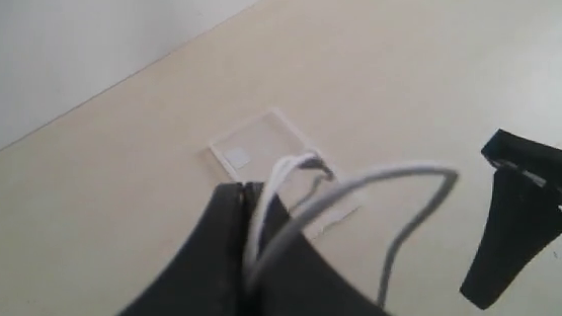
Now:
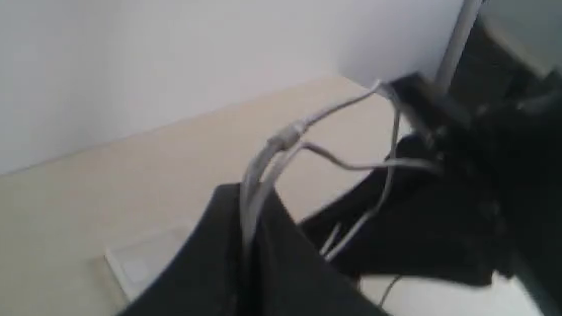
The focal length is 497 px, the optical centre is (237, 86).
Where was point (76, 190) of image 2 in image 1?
[172, 93]
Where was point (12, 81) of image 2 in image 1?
[93, 12]
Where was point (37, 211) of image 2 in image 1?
[145, 116]
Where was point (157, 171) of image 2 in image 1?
[237, 62]
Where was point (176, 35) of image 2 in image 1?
out of view
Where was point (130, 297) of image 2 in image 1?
[236, 179]
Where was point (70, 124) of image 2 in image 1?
[151, 34]
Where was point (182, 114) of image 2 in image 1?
out of view
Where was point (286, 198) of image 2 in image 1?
[361, 68]
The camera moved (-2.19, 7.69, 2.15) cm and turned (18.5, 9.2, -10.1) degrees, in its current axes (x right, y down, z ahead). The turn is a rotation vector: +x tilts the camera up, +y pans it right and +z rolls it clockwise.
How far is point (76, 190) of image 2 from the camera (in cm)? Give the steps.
In image 1: (172, 93)
Lens distortion: small
Corrected for the turn = (172, 93) rotated by (-18.5, -9.2, 10.1) degrees = (67, 242)
Shift in y = 242 − 190 = 52 px
Pixels from centre = 242 − 86 = 156 px
Depth = (focal length × move down − pixels from centre × move ahead) ÷ shift = (497 × 7.69 − 156 × 2.15) ÷ 52 = (3821.93 − 335.4) ÷ 52 = 3486.53 ÷ 52 = 67.0 cm
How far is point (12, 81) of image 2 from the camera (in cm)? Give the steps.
In image 1: (93, 12)
Lens distortion: small
Corrected for the turn = (93, 12) rotated by (-18.5, -9.2, 10.1) degrees = (4, 141)
Shift in y = 141 − 81 = 60 px
Pixels from centre = 141 − 86 = 55 px
Depth = (focal length × move down − pixels from centre × move ahead) ÷ shift = (497 × 7.69 − 55 × 2.15) ÷ 60 = (3821.93 − 118.25) ÷ 60 = 3703.68 ÷ 60 = 61.7 cm
